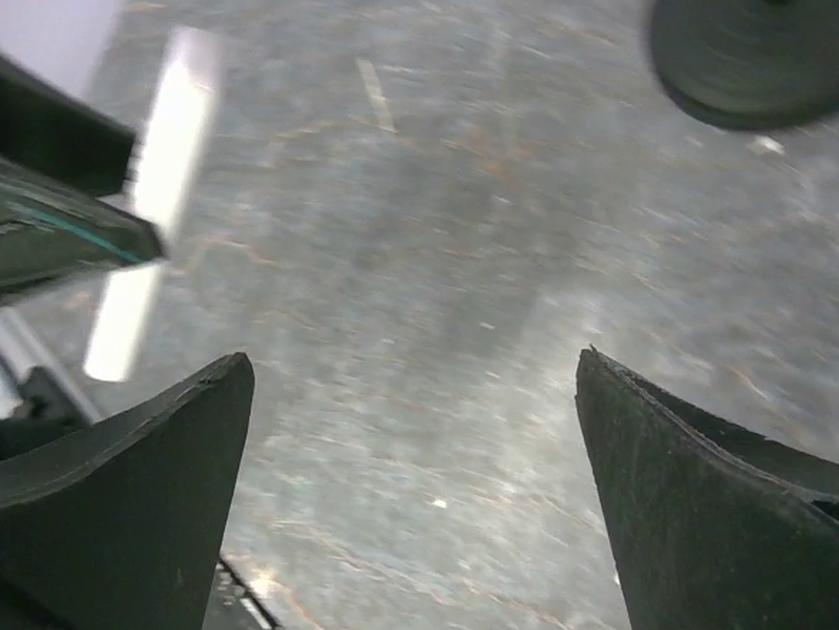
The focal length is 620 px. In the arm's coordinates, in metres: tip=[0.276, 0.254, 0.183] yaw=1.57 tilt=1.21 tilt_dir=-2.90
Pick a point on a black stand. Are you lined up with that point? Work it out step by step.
Black stand: pixel (787, 29)
Spot straight below the gripper: (606, 410)
Gap right in the picture ≈ 0.096 m
Gap up in the picture ≈ 0.154 m
Picture right, in the arm's axes = (cos(yaw), sin(yaw)) = (cos(1.57), sin(1.57)) = (0.001, 1.000)
Picture up, in the arm's axes = (-sin(yaw), cos(yaw)) = (-1.000, 0.001)
Move = gap right × picture right + gap up × picture up = 0.096 × (0.001, 1.000) + 0.154 × (-1.000, 0.001) = (-0.154, 0.096) m
Goal = tip + move = (0.276, 0.254) + (-0.154, 0.096) = (0.122, 0.350) m
Distance to move = √((-0.154)² + 0.096²) = 0.181 m
Lined up (within 0.02 m)? 0.181 ≥ 0.02, so no
